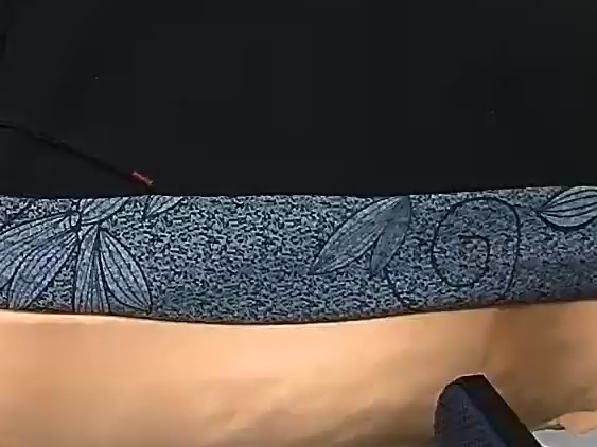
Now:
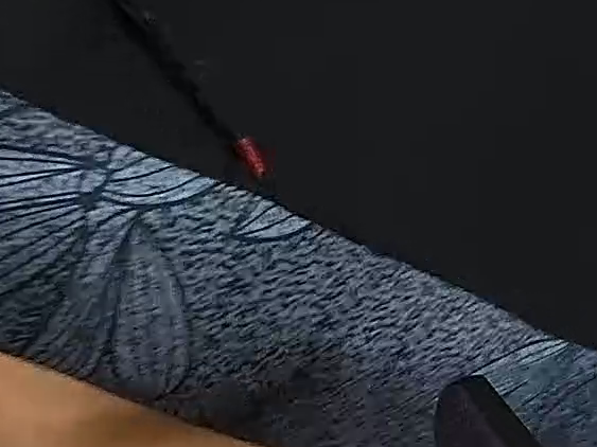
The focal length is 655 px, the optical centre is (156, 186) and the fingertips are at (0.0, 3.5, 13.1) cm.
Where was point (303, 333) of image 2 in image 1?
[199, 249]
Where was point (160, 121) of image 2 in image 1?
[93, 181]
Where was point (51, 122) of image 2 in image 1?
[47, 202]
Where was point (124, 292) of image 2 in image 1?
[102, 260]
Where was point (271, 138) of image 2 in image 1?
[149, 164]
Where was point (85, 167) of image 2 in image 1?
[69, 215]
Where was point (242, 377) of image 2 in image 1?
[176, 281]
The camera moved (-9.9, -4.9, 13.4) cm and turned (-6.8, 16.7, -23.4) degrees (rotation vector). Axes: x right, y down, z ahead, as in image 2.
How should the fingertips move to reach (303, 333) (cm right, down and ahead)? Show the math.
Match in image 1: (199, 249)
Lens distortion: small
With the camera's turn undone = (199, 249) rotated by (6.8, -16.7, 23.4) degrees = (-3, 146)
Shift in x = -3 - 303 = -306 px
Pixels from centre = -3 - 156 = -159 px
Depth = (focal length * move right - pixels from centre * move ahead) / shift = (655 * (-9.9) - (-159) * 13.4) / (-306) = (-6484.5 - (-2130.6)) / (-306) = -4353.9 / (-306) = 14.2 cm
Right of the camera ≈ 3.3 cm
Down from the camera ≈ 3.3 cm
From the fingertips = (right, down, depth) - fingertips = (3.3, 3.3, 14.2) - (0.0, 3.5, 13.1) = (3.3, -0.2, 1.1) cm
Would closing now pinch that exact spot? maybe
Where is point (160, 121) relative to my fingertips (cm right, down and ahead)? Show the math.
Match in image 1: (93, 181)
Lens distortion: small
With the camera's turn undone = (93, 181) rotated by (6.8, -16.7, 23.4) degrees = (-83, 34)
Shift in x = -83 - 160 = -243 px
Pixels from centre = -83 - 156 = -239 px
Depth = (focal length * move right - pixels from centre * move ahead) / shift = (655 * (-9.9) - (-239) * 13.4) / (-243) = (-6484.5 - (-3202.6)) / (-243) = -3281.9 / (-243) = 13.5 cm
Right of the camera = (x - centre x) * depth / focal length = (160 - 156) * 13.5 / 655 = 0.1 cm
Down from the camera = (y - centre y) * depth / focal length = (121 - 186) * 13.5 / 655 = -1.3 cm
From the fingertips = (right, down, depth) - fingertips = (0.1, -1.3, 13.5) - (0.0, 3.5, 13.1) = (0.1, -4.8, 0.4) cm
Would closing now pinch that exact spot? no
